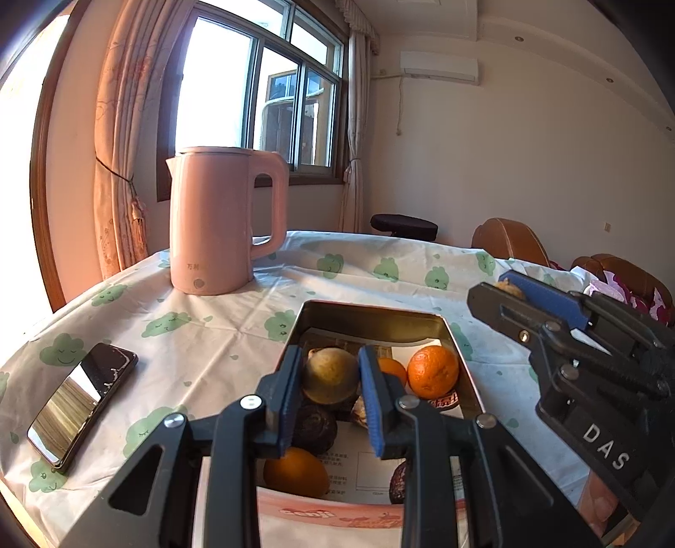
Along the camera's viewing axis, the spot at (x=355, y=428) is 7.0 inches out.
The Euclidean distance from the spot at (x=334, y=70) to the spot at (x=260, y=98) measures 45.2 inches.
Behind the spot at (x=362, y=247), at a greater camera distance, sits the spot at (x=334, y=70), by 53.0 inches.
